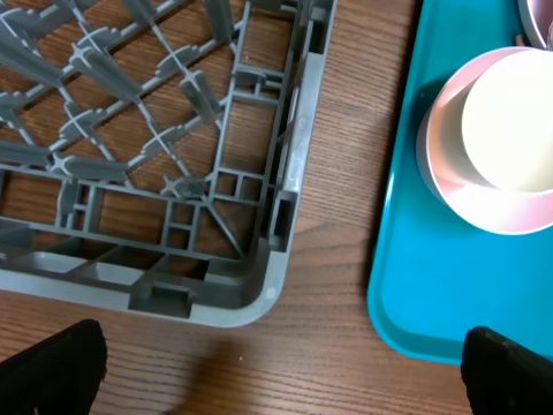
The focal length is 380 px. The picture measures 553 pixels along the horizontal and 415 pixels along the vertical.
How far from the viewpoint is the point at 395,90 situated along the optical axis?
27.9cm

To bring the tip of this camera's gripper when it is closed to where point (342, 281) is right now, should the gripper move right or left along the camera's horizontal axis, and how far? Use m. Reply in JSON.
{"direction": "right", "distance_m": 0.049}

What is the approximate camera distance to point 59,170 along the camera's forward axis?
0.263 meters

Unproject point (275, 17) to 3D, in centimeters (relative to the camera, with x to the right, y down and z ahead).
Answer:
(0.0, -13.8, 27.1)

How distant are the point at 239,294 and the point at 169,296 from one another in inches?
1.48

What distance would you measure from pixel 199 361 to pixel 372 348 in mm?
133

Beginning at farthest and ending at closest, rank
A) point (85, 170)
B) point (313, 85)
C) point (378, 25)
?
1. point (378, 25)
2. point (85, 170)
3. point (313, 85)

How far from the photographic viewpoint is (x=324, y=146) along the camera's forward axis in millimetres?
279

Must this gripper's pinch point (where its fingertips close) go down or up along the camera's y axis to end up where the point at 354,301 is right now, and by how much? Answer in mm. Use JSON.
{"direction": "down", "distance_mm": 38}

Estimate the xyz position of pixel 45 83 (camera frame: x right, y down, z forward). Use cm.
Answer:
(-15.9, -8.5, 25.9)

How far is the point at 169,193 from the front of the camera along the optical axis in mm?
276

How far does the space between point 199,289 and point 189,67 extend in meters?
0.163

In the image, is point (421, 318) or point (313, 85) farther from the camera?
point (421, 318)

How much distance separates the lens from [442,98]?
226 mm

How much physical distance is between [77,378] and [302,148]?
0.121 meters

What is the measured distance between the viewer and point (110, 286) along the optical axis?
18.6cm

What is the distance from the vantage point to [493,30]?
27.8 centimetres

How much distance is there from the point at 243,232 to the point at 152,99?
11.7cm

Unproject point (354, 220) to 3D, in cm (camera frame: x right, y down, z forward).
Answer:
(5.9, 1.0, 28.3)

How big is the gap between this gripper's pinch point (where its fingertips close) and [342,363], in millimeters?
218

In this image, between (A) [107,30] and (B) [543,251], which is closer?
(A) [107,30]

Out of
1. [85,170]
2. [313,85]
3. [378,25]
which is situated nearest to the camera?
[313,85]

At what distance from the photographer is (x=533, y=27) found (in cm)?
26.1

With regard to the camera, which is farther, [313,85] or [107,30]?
[107,30]

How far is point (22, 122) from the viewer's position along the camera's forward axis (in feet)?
0.881

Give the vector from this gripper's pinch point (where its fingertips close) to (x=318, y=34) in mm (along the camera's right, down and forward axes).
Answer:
(19, -118, 85)
